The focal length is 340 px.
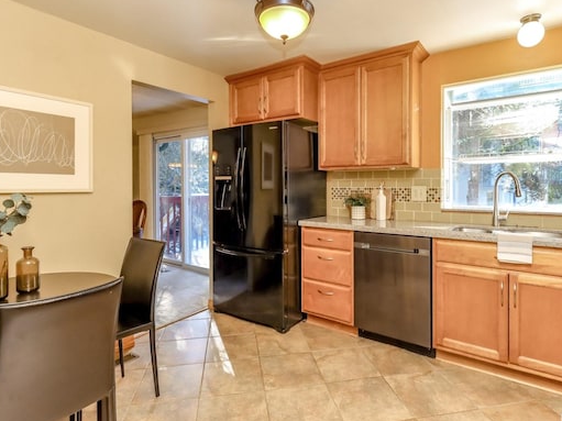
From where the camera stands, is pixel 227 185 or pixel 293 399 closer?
pixel 293 399

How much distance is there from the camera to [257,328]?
3014 millimetres

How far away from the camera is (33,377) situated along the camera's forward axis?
3.80ft

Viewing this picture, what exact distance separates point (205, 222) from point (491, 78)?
373 cm

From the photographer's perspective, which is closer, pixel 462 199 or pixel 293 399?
pixel 293 399

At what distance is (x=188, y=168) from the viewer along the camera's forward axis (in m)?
4.90

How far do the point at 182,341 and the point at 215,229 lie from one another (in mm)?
1049

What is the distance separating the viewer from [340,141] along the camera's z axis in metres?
3.04

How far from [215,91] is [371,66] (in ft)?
4.94

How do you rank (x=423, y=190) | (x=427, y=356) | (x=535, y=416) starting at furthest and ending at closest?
(x=423, y=190) → (x=427, y=356) → (x=535, y=416)

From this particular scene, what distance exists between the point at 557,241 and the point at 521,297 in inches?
15.4

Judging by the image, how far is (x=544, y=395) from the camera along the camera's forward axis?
198cm

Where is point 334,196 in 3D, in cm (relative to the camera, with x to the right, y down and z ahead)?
(55, -15, 342)

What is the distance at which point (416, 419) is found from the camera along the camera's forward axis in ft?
5.90

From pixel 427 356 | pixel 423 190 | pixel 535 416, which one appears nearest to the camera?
pixel 535 416

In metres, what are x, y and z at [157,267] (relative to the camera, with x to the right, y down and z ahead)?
(-0.76, 0.35, 2.11)

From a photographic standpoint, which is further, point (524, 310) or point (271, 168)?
point (271, 168)

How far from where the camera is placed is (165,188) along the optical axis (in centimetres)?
526

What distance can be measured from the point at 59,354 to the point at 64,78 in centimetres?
190

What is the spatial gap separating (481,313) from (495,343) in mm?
191

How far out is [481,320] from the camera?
218cm

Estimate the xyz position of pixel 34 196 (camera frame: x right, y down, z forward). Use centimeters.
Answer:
(-157, -9, 220)

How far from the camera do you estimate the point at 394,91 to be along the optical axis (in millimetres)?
2739
